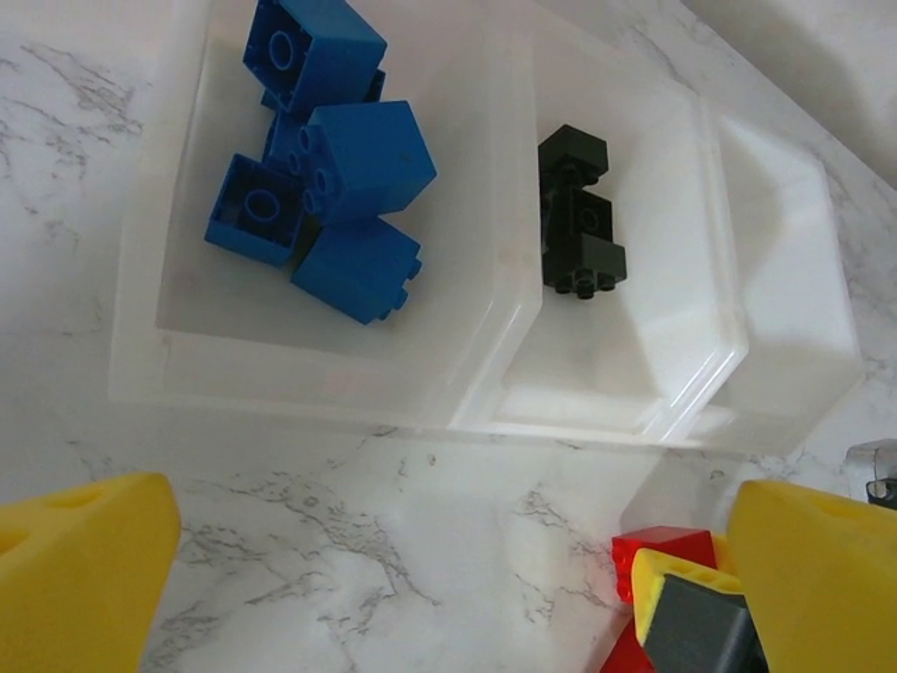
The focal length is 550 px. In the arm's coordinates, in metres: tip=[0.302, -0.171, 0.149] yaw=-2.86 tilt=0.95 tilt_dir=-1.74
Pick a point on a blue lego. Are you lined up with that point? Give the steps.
Blue lego: pixel (359, 262)
Spot straight below the gripper: (263, 500)
Gap right in the picture ≈ 0.020 m
Gap up in the picture ≈ 0.091 m
Picture right, in the arm's axes = (cos(yaw), sin(yaw)) = (cos(-2.86), sin(-2.86)) = (-0.961, -0.278)
Picture up, in the arm's axes = (-sin(yaw), cos(yaw)) = (0.278, -0.961)
Move = gap right × picture right + gap up × picture up = 0.020 × (-0.961, -0.278) + 0.091 × (0.278, -0.961) = (0.006, -0.093) m
Target = tip + move = (0.302, -0.171) + (0.006, -0.093) = (0.308, -0.264) m
Distance to move = √(0.006² + (-0.093)²) = 0.093 m
Lined up (within 0.02 m)? 0.093 ≥ 0.02, so no
